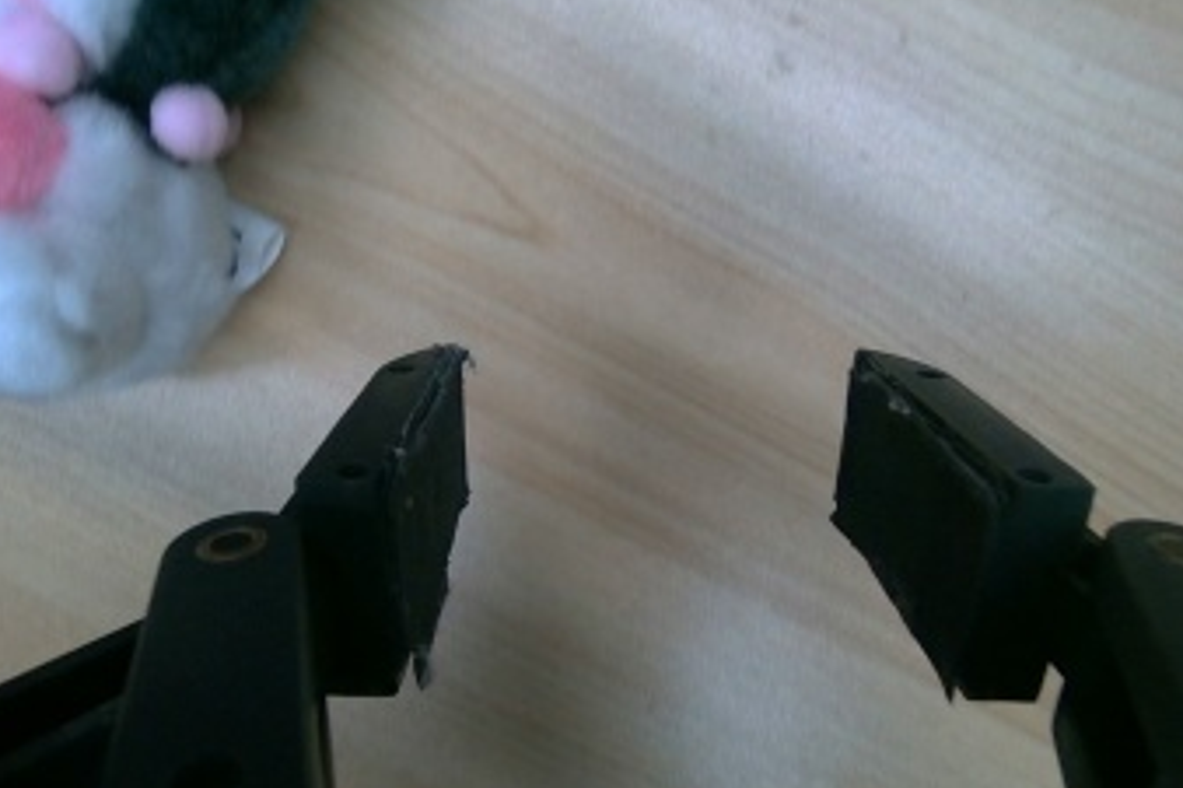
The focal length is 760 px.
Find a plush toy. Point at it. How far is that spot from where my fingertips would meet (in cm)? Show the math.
Where the fingertips would meet: at (650, 422), depth ≈ 11.2 cm
Plush toy: at (5, 187), depth ≈ 8.8 cm
Forward = object depth − fingertip depth = 8.8 − 11.2 = -2.4 cm
Right of the fingertips ≈ -7.7 cm
Down from the fingertips ≈ -2.9 cm
Straight-line distance = √(forward² + right² + down²) = √((-2.4)² + (-7.7)² + (-2.9)²) = 8.6 cm
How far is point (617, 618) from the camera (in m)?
0.143
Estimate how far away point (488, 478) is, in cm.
14.0
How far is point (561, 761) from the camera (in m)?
0.145
